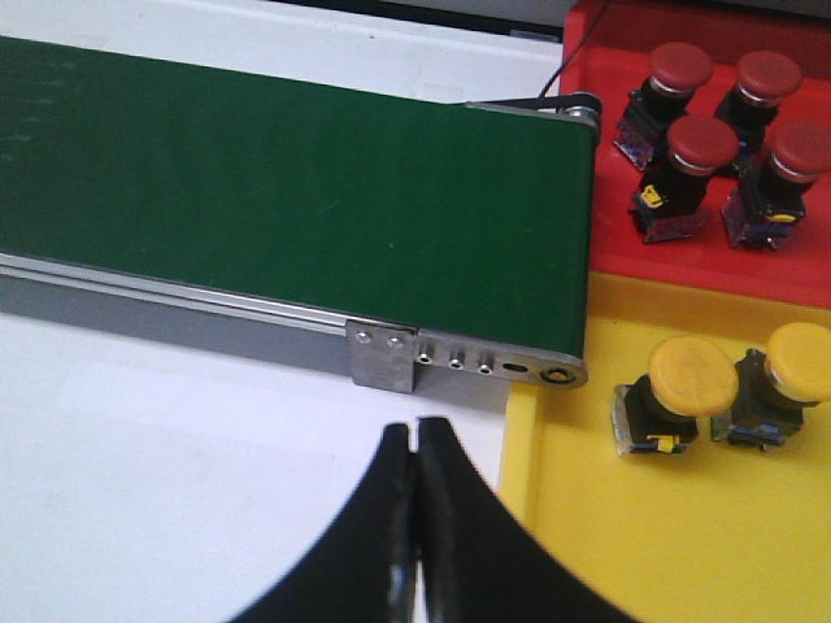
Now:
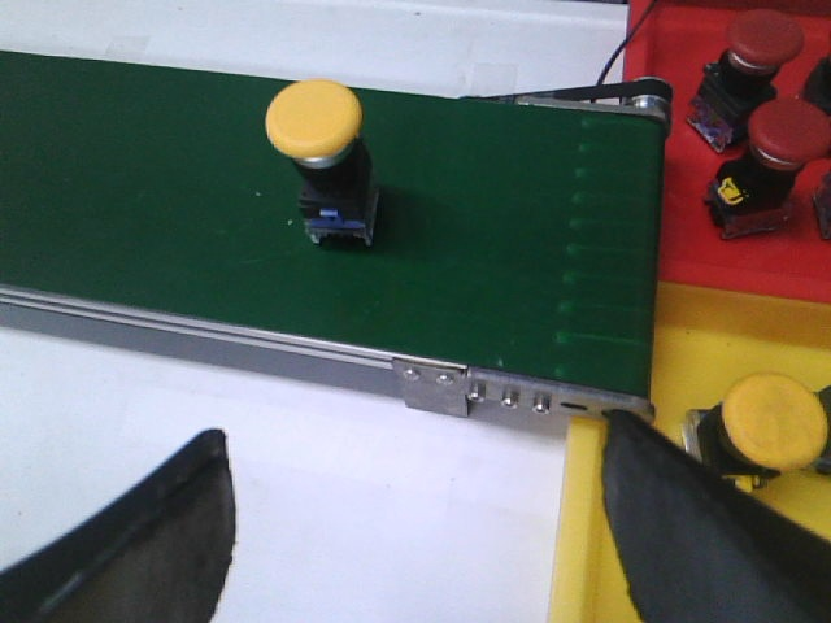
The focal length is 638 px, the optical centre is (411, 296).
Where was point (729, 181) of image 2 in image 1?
[650, 187]
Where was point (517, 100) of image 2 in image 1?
[467, 105]
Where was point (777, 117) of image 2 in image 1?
[691, 128]
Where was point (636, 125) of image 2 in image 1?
[571, 129]
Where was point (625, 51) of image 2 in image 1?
[560, 77]
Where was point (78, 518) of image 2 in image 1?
[7, 489]
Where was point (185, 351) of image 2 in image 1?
[130, 327]
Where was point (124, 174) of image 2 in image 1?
[84, 145]
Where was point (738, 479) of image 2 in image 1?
[661, 440]
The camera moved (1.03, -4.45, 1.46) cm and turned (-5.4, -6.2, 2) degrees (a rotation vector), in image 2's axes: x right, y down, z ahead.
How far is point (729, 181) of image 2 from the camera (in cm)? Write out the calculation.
Match in image 1: (650, 187)
Lens distortion: small
Corrected for the turn = (650, 187) rotated by (5.4, 6.2, -2) degrees = (733, 107)
Shift in y = 107 − 181 = -74 px
Pixels from centre = 107 − 296 = -189 px
Depth = (focal length × move down − pixels from centre × move ahead) / shift = (638 × (-4.45) − (-189) × 1.46) / (-74) = (-2839.1 − (-275.94)) / (-74) = -2563.16 / (-74) = 34.6 cm
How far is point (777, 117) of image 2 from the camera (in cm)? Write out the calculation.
Match in image 1: (691, 128)
Lens distortion: small
Corrected for the turn = (691, 128) rotated by (5.4, 6.2, -2) degrees = (781, 38)
Shift in y = 38 − 117 = -79 px
Pixels from centre = 38 − 296 = -258 px
Depth = (focal length × move down − pixels from centre × move ahead) / shift = (638 × (-4.45) − (-258) × 1.46) / (-79) = (-2839.1 − (-376.68)) / (-79) = -2462.42 / (-79) = 31.2 cm
